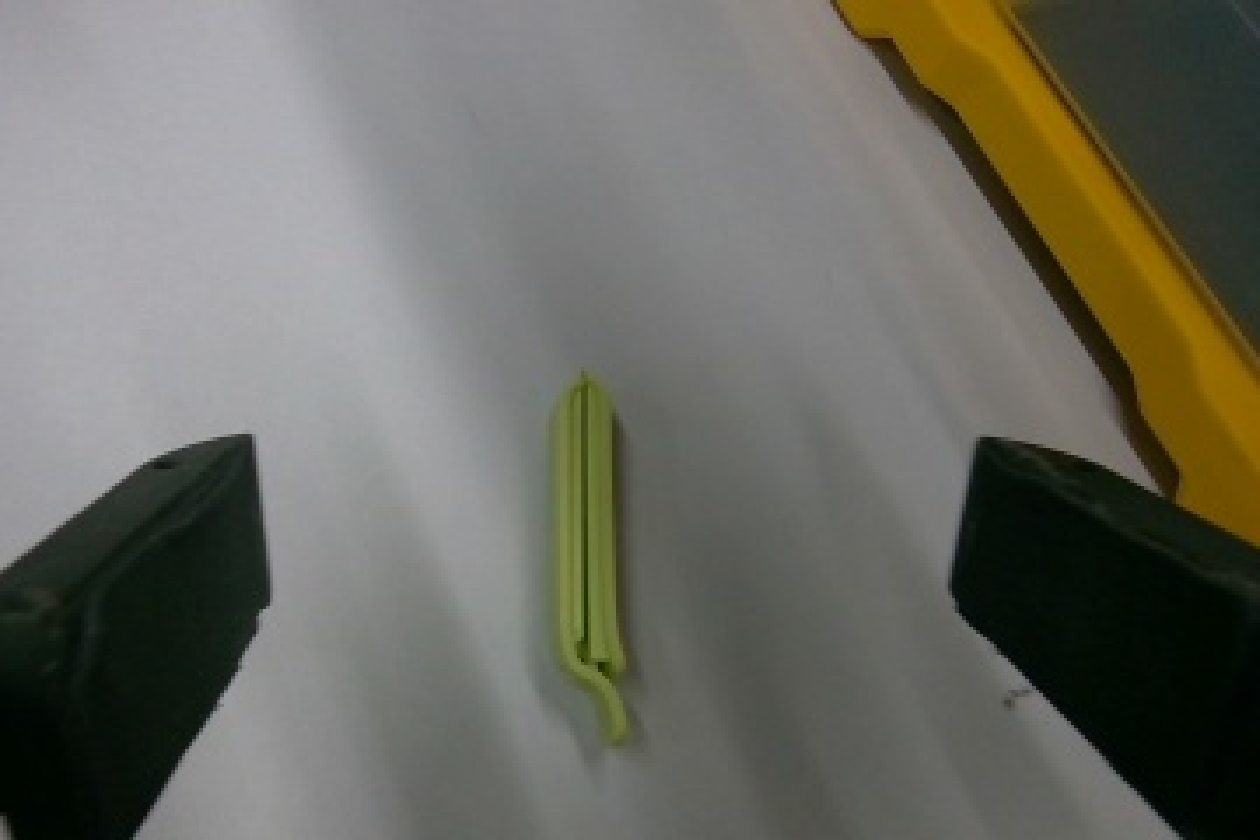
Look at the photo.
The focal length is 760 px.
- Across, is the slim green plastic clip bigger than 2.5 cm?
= Nope
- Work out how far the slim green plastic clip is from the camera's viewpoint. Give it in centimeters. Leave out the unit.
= 13.8
